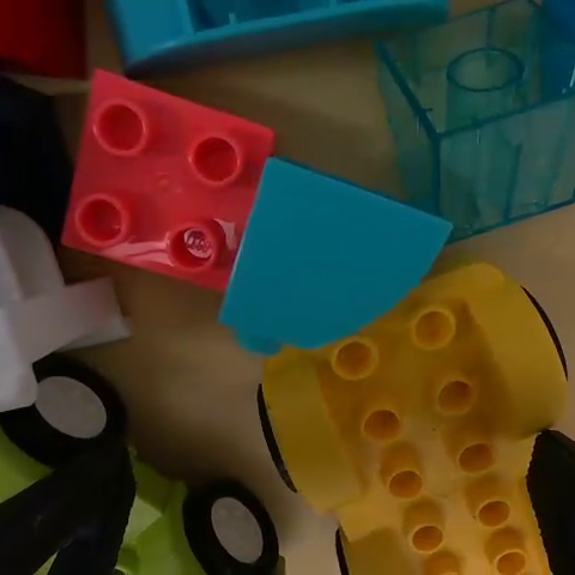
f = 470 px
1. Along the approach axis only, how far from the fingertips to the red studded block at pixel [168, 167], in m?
0.018
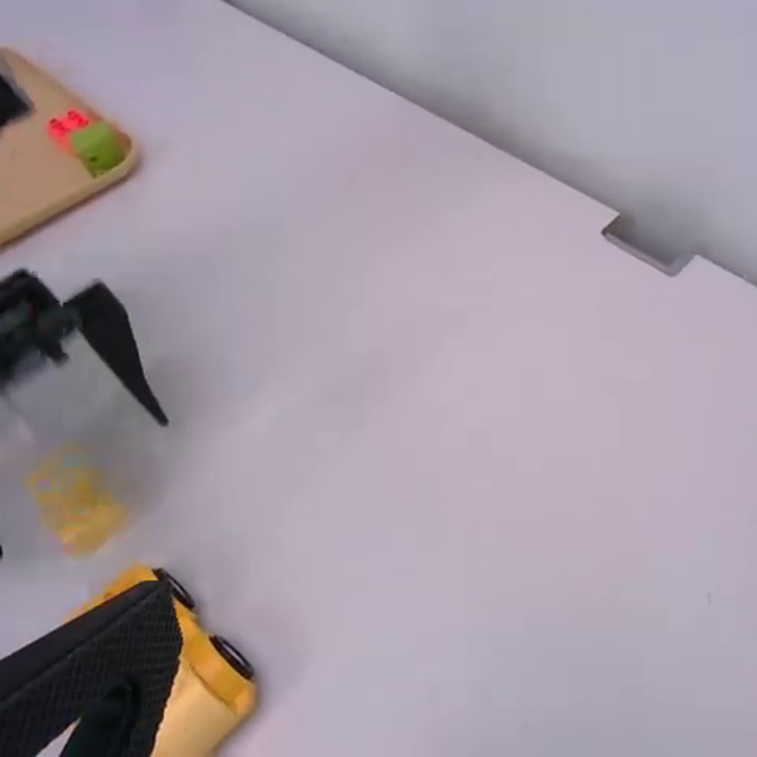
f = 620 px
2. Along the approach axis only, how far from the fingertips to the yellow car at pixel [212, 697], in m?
0.107
